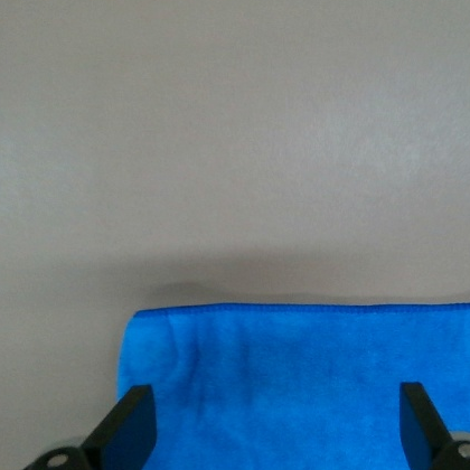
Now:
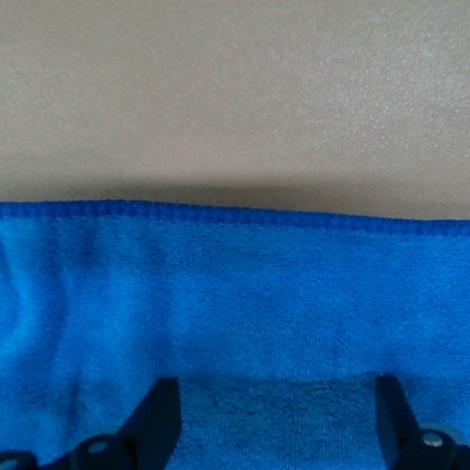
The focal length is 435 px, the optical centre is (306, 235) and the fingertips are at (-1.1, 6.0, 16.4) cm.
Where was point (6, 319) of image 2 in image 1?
[171, 363]
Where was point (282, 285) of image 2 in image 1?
[301, 340]
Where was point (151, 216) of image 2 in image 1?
[239, 310]
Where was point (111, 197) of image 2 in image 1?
[221, 301]
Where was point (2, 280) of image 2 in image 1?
[171, 344]
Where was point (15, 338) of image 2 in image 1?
[175, 372]
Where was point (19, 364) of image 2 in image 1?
[177, 384]
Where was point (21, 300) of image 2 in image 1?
[179, 353]
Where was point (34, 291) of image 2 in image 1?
[185, 348]
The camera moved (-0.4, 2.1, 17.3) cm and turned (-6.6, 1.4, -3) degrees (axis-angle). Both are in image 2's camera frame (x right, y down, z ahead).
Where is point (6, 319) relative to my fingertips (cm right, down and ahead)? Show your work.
In image 1: (171, 363)
Lens distortion: small
Without the rotation = (171, 363) rotated by (6.6, -1.4, 3) degrees = (158, 304)
Disparity in x = 158 − 6 = 152 px
Pixels from centre = 158 − 306 = -148 px
Depth = (focal length × move right − pixels from centre × move ahead) / disparity = (435 × (-0.4) − (-148) × 17.3) / 152 = (-174 − (-2560.4)) / 152 = 2386.4 / 152 = 15.7 cm
Right of the camera ≈ -11.0 cm
Down from the camera ≈ 3.1 cm
Offset = (right, down, depth) − fingertips = (-11.0, 3.1, 15.7) − (-1.1, 6.0, 16.4) = (-9.9, -2.9, -0.7) cm
Would closing now pinch that exact spot? no
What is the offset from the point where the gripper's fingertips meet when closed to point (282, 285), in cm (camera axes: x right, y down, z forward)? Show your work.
In image 1: (301, 340)
Lens distortion: small
Without the rotation = (301, 340) rotated by (6.6, -1.4, 3) degrees = (286, 288)
Disparity in x = 286 − 282 = 4 px, too small to triangulate
Estimated depth ≈ 14.7 cm
Right of the camera = (x − centre x) × depth / focal length = (282 − 306) × 14.7 / 435 = -0.8 cm
Down from the camera = (y − centre y) × depth / focal length = (285 − 235) × 14.7 / 435 = 1.7 cm
Offset = (right, down, depth) − fingertips = (-0.8, 1.7, 14.7) − (-1.1, 6.0, 16.4) = (0.3, -4.3, -1.7) cm
Would closing now pinch that exact spot? no
